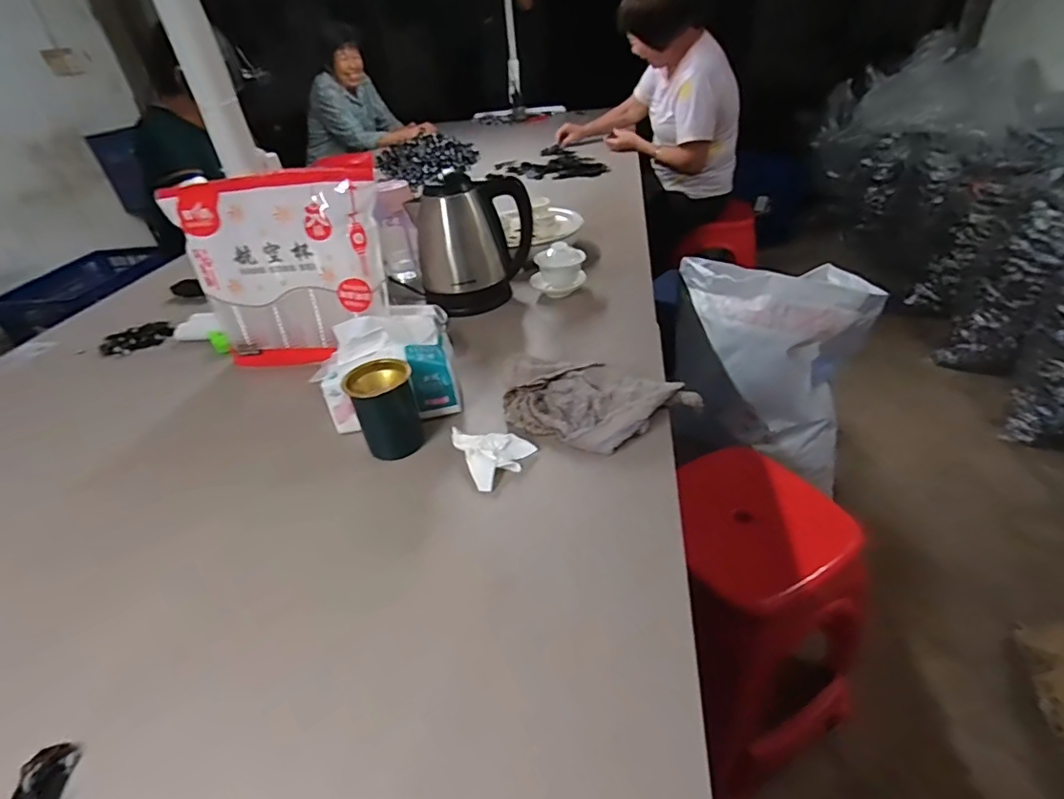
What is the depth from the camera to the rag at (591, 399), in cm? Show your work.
Opposite edges: (514, 366), (700, 408)
Physical size parallel to the image plane ≈ 23.6 cm
Size in the image = √((700 - 514)² + (408 - 366)²) = 191 px
Focal length ≈ 530 px
Depth = focal length · physical size / size in the image = 530 · 23.6 / 191 = 65.5 cm
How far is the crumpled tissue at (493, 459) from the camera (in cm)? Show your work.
Opposite edges: (454, 447), (537, 447)
Physical size parallel to the image plane ≈ 9.6 cm
Size in the image = 537 - 454 = 83 px
Depth = focal length · physical size / size in the image = 530 · 9.6 / 83 = 61.3 cm
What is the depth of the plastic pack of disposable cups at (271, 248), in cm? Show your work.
Opposite edges: (156, 203), (373, 163)
Physical size parallel to the image plane ≈ 33.5 cm
Size in the image = √((373 - 156)² + (203 - 163)²) = 221 px
Depth = focal length · physical size / size in the image = 530 · 33.5 / 221 = 80.3 cm
